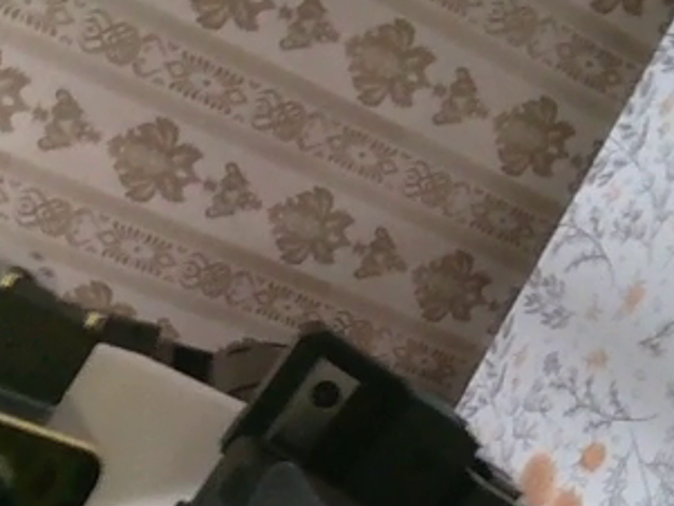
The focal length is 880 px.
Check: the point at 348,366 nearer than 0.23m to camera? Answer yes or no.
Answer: Yes
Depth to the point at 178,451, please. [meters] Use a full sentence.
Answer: The camera sees the point at 178,451 at a depth of 0.176m.
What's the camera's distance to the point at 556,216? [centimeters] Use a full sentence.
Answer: The point at 556,216 appears at a camera distance of 76.3cm.
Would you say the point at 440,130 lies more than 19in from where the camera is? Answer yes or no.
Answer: Yes
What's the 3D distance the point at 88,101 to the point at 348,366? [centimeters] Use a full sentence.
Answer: Going straight from the point at 88,101 to the point at 348,366 covers 53.9cm.
